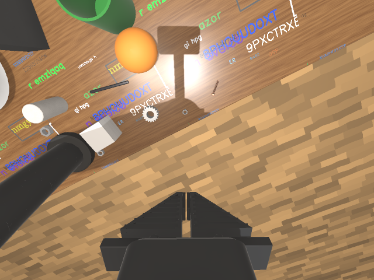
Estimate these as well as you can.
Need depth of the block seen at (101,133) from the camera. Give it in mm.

331

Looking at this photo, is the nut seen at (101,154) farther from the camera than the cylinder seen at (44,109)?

Yes.

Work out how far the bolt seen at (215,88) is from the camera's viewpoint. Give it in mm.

343

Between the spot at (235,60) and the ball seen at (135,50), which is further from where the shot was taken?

spot at (235,60)

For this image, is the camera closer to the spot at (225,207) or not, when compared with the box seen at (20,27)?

No.

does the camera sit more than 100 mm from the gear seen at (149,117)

Yes.

